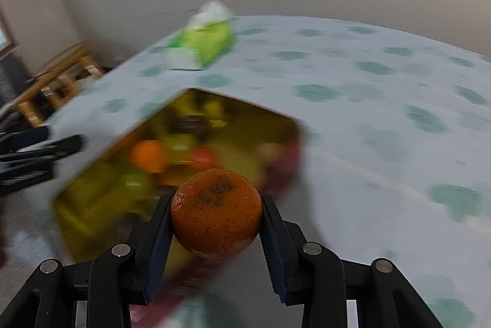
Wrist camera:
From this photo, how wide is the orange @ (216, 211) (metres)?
Around 0.038 metres

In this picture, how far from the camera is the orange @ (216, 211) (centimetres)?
Around 9.6 centimetres

